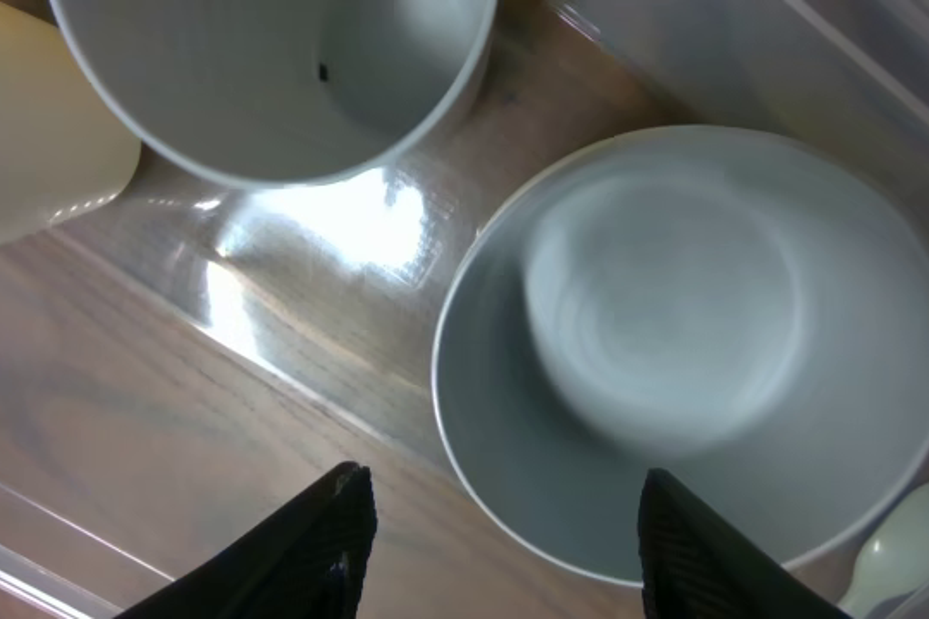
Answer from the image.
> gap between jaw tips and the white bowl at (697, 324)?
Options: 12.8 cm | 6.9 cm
12.8 cm
